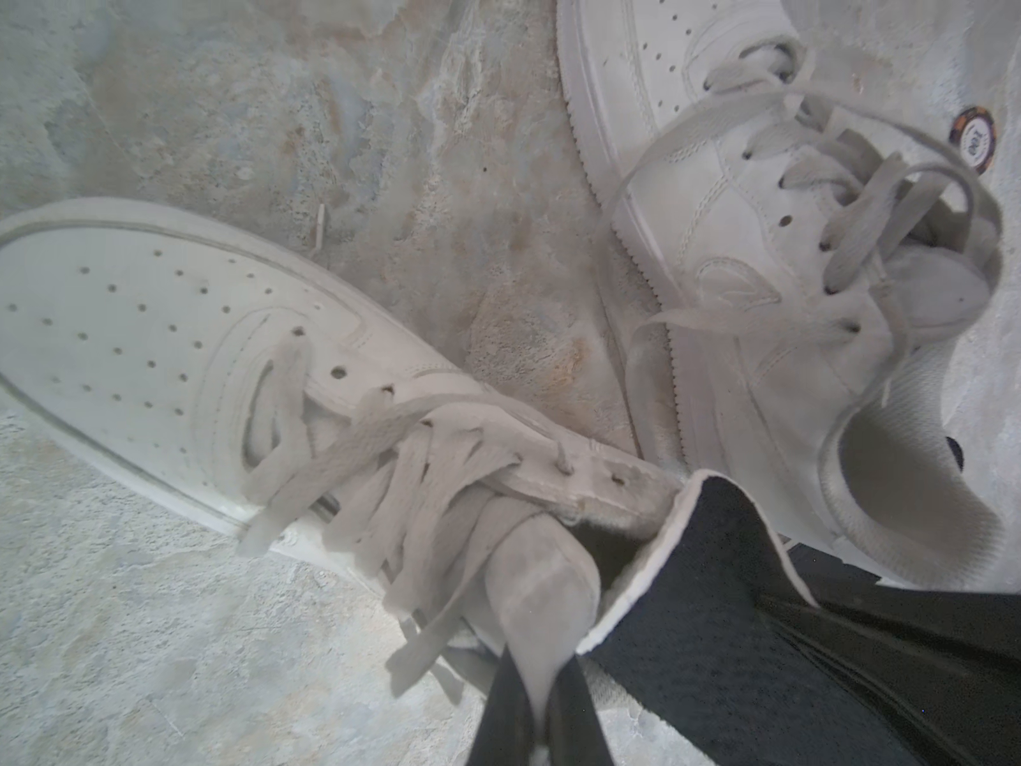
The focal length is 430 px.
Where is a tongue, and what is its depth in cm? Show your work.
Pixel: (940, 283)
Edges: (925, 245), (957, 334)
Size in the image = √((957 - 925)² + (334 - 245)²) = 95 px
Physical size ≈ 2.5 cm
Depth = focal length × physical size / size in the image = 430 × 2.5 / 95 = 11.3 cm
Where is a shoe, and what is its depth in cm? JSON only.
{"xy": [820, 277], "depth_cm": 13.3}
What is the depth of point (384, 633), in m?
0.21
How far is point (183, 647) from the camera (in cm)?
18.5
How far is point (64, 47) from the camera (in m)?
0.14
